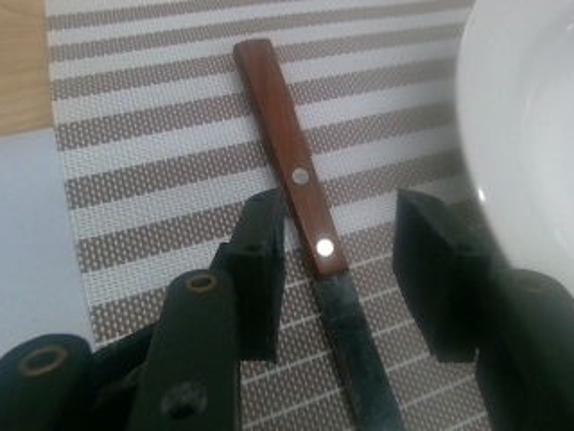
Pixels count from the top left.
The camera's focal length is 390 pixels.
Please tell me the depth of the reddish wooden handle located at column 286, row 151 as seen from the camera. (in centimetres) Around 14.6 cm.
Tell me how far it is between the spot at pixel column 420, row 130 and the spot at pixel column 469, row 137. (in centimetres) The distance is about 4.1 cm.
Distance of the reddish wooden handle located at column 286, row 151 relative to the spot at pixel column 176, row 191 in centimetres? I get 4.3 cm.
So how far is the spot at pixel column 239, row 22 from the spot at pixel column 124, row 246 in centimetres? Looks like 10.8 cm.
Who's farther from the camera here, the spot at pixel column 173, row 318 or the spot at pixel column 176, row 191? The spot at pixel column 176, row 191.
